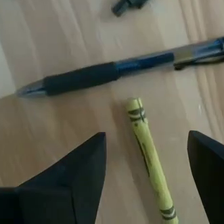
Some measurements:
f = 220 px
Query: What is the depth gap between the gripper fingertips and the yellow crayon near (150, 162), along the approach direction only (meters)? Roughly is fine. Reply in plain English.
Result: 0.01 meters more.
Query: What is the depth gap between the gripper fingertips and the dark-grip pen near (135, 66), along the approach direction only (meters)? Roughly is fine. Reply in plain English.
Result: 0.03 meters more.
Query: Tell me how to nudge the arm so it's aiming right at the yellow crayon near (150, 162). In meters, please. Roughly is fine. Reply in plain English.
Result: Correction is 0.00 meters right and 0.02 meters down.
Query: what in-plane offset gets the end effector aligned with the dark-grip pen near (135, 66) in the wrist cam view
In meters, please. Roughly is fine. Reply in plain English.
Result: 0.01 meters left and 0.03 meters up to line up with the dark-grip pen near (135, 66).
